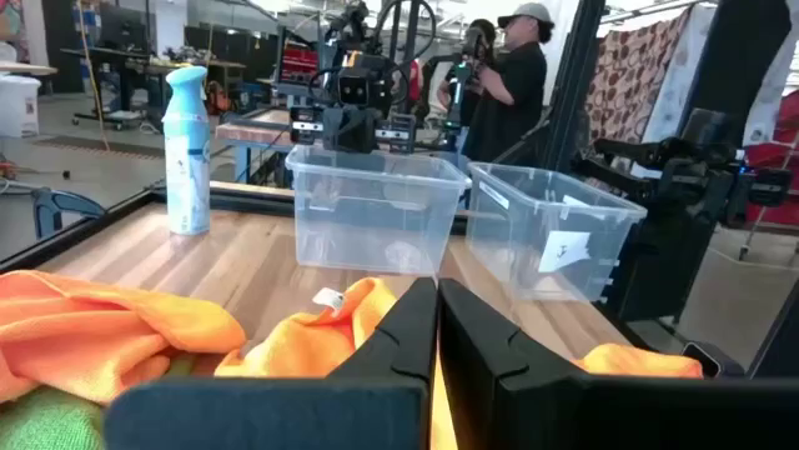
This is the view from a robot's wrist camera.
would moving the orange microfiber towel located at (88, 331) left put more distance between it and the gripper? Answer yes or no.
Answer:
yes
gripper needs to line up with the green towel located at (51, 420). which way should it move sideways, left or right?
Answer:
left
in the picture, is the green towel located at (51, 420) down or up relative to the orange microfiber towel located at (88, 331)?
Answer:
down
